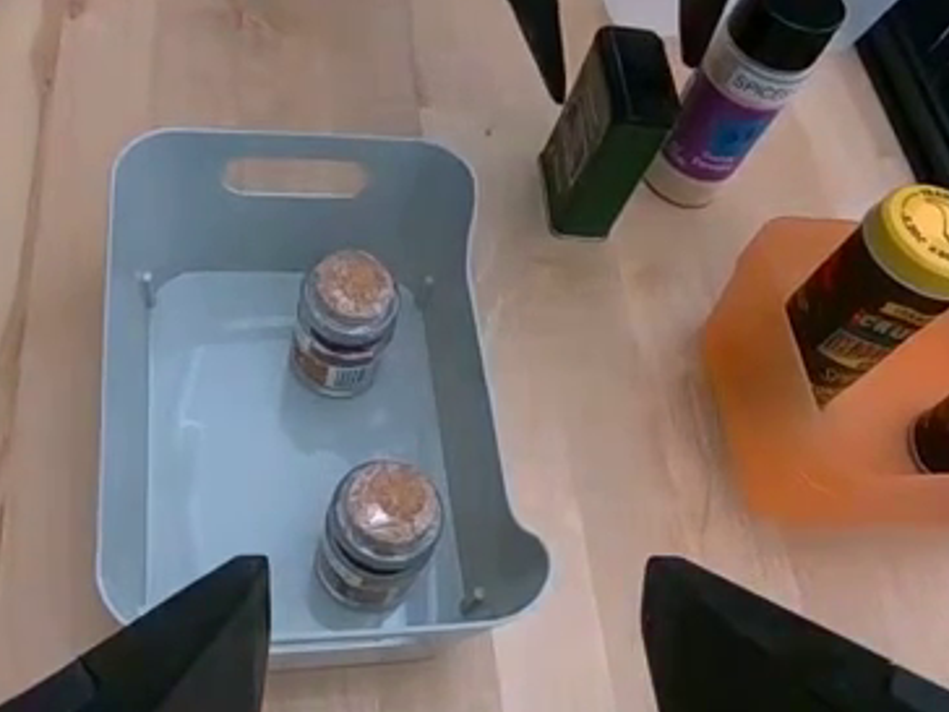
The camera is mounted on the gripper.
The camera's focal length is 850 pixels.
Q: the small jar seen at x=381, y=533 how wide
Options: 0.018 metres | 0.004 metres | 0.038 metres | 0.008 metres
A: 0.038 metres
